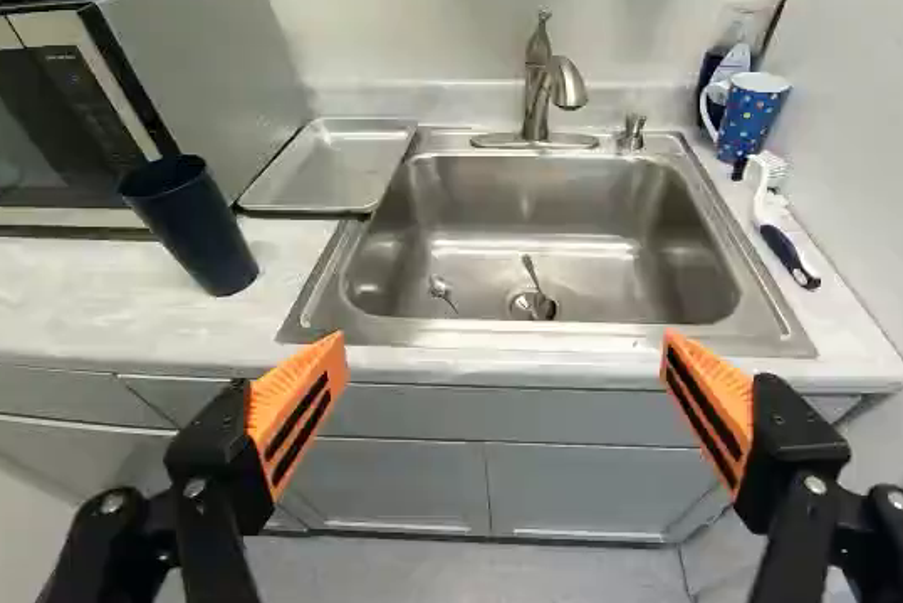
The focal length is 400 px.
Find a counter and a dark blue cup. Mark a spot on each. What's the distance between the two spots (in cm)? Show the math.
Counter: at (101, 301), depth ≈ 52.2 cm
Dark blue cup: at (195, 225), depth ≈ 44.6 cm
Difference across the image ≈ 21.2 cm
Depth difference = 52.2 - 44.6 = 7.6 cm
Total distance = sqrt(difference across the image^2 + depth difference^2) = sqrt(21.2^2 + 7.6^2) = 22.5 cm
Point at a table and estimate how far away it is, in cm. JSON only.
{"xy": [135, 311], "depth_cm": 51.1}
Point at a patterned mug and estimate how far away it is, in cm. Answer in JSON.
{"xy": [751, 118], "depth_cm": 66.1}
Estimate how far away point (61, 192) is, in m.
0.517
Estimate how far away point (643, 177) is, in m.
0.773
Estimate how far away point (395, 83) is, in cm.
81.6
